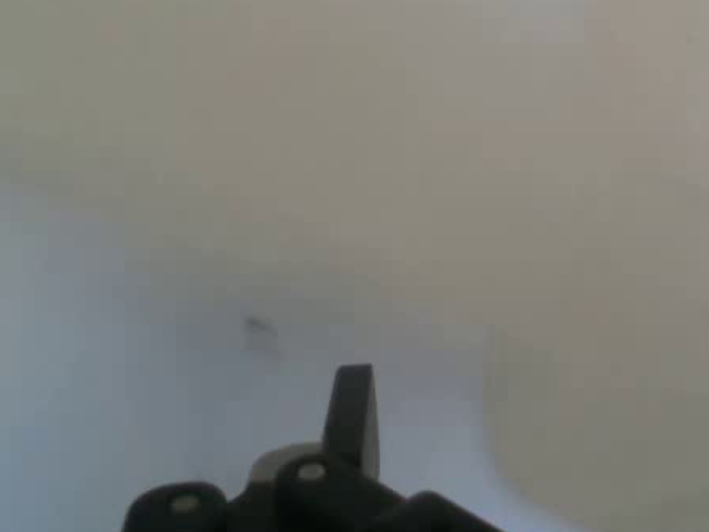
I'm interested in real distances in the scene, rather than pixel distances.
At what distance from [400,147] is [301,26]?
0.063 metres

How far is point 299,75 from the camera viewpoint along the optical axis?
0.389 meters

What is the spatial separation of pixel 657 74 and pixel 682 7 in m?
0.028

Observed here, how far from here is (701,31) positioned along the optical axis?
14.95 inches

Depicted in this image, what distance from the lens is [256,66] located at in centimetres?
38.9

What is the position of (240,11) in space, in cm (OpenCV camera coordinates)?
(-4.6, -10.2, 38.6)

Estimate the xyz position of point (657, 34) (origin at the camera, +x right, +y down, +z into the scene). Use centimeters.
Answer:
(12.2, -9.4, 38.2)

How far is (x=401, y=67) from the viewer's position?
0.385 m

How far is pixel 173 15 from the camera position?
39.0 centimetres

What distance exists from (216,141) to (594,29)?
161 millimetres

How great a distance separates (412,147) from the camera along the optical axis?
1.291ft

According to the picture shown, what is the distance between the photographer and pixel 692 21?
0.379m

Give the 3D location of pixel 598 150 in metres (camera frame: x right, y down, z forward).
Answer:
(0.101, -0.048, 0.395)

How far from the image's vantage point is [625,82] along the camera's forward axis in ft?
1.271

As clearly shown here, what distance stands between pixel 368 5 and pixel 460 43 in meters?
0.040

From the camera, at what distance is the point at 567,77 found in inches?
15.26

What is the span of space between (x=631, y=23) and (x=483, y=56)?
0.202 feet
